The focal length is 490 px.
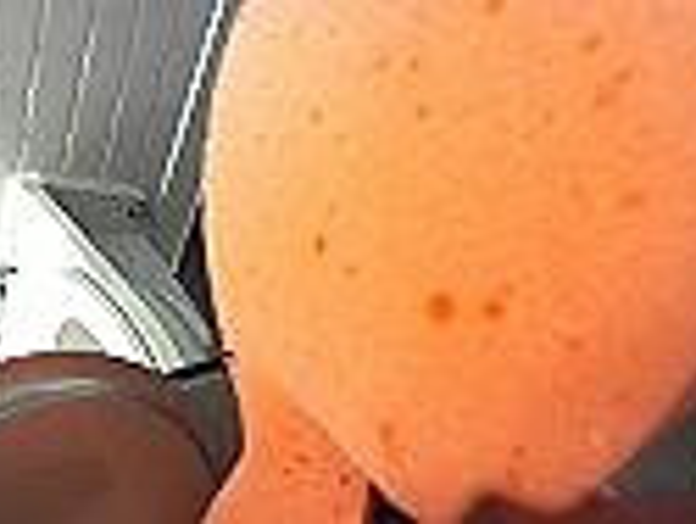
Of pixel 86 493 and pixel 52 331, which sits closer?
pixel 86 493

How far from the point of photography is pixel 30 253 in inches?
35.59

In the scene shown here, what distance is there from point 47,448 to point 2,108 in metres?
0.926

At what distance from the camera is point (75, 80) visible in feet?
2.854

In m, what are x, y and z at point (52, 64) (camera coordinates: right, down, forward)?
(-0.513, -0.344, 0.832)

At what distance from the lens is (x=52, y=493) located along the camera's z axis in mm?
137

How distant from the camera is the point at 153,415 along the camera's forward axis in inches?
6.44

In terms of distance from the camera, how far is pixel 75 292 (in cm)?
78.6

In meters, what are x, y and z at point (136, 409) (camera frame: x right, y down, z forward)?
(-0.070, 0.049, 0.159)

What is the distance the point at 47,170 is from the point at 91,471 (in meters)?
0.965

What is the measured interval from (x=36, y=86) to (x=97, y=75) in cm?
10.4

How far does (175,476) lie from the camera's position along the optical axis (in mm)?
169

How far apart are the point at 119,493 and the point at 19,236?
96.1cm

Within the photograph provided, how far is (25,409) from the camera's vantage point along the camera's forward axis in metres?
0.131

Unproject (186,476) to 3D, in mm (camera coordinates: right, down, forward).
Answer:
(-58, 77, 173)

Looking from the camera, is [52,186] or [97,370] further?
[52,186]

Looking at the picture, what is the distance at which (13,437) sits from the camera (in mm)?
129

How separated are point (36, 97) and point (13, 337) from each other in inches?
18.26

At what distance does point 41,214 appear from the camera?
34.03 inches

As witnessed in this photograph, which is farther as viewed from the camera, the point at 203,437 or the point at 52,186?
the point at 52,186

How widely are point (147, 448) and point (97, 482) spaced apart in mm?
17
